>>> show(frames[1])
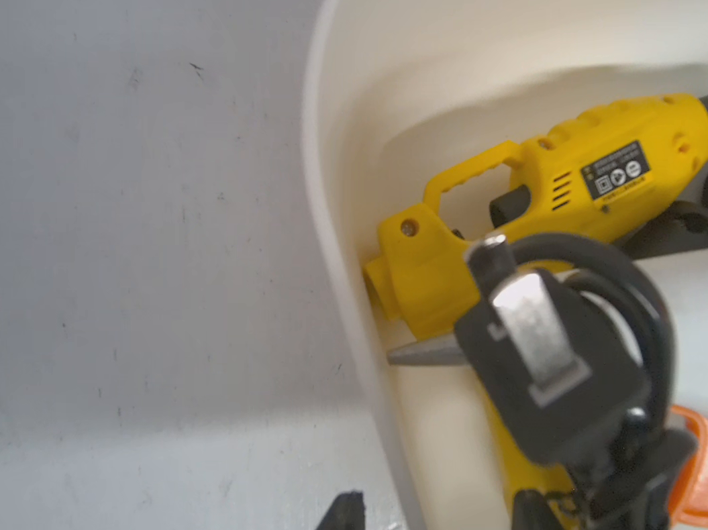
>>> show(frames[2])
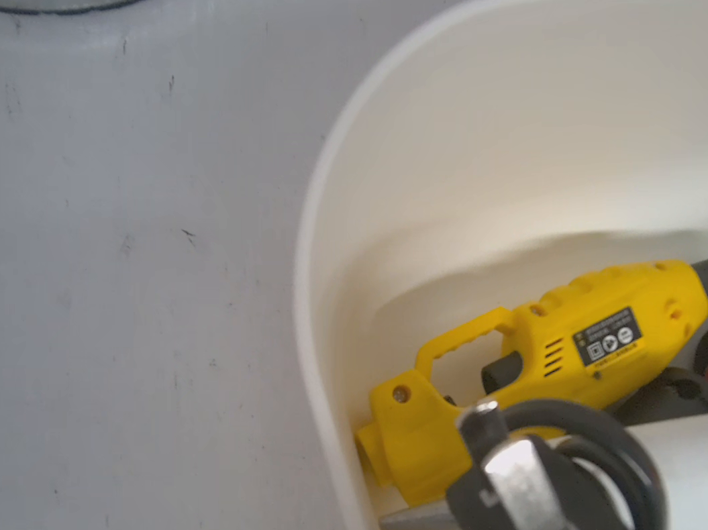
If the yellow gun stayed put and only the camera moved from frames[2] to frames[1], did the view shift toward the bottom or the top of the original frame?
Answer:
The bottom
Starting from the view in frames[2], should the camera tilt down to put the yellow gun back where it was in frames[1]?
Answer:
Yes
